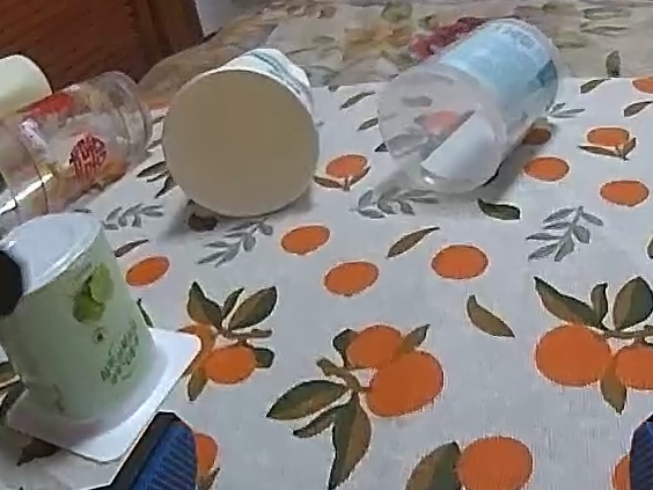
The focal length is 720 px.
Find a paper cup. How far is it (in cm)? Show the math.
Location: (240, 139)
Endpoints: (228, 62), (251, 216)
Size in the image = sqrt((251 - 228)^2 + (216 - 62)^2) = 156 px
True size: about 7.1 cm
Distance = focal length * true size / size in the image = 720 * 7.1 / 156 = 32.8 cm
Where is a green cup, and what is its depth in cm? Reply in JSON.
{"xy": [79, 343], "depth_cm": 20.6}
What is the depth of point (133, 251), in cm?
31.6
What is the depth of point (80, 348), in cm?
20.7
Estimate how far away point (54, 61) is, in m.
1.158
